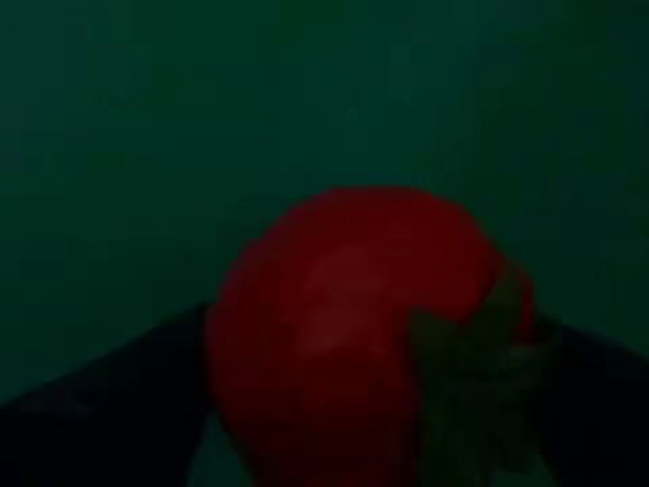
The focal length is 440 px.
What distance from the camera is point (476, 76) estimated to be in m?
0.142

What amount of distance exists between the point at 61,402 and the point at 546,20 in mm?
171

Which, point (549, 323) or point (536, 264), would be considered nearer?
point (549, 323)

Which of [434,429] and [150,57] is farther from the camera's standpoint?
[150,57]

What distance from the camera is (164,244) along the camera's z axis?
0.413ft

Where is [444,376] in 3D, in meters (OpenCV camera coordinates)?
(0.021, 0.023, 0.075)

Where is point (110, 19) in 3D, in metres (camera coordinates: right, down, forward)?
(-0.064, -0.067, 0.130)

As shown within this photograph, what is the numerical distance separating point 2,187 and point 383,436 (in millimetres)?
121

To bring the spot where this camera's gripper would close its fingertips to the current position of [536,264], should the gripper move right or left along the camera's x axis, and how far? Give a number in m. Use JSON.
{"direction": "right", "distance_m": 0.056}

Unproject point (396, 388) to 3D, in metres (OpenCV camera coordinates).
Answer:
(0.013, 0.026, 0.076)

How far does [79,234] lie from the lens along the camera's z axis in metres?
0.124

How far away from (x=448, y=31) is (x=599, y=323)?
10.6 cm

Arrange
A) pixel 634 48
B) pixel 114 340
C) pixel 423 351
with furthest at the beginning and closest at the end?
pixel 634 48, pixel 114 340, pixel 423 351

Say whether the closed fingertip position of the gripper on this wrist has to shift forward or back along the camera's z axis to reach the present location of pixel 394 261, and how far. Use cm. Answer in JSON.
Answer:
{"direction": "back", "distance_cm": 3.0}

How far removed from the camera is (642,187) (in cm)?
14.5

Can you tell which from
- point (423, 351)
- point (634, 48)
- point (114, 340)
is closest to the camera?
point (423, 351)

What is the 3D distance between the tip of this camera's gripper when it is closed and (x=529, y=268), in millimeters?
62

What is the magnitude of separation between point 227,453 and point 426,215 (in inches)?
3.48

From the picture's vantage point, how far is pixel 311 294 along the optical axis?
0.077 m

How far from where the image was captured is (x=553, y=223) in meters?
0.140

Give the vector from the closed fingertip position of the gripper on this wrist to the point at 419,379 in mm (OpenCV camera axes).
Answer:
(6, 4, -33)

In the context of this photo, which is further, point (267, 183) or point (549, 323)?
point (267, 183)

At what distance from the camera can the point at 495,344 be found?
0.077 metres

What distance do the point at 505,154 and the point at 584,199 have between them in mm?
31

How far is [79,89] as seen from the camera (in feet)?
0.418

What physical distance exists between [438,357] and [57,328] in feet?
0.342

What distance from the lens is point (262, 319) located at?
0.079 metres
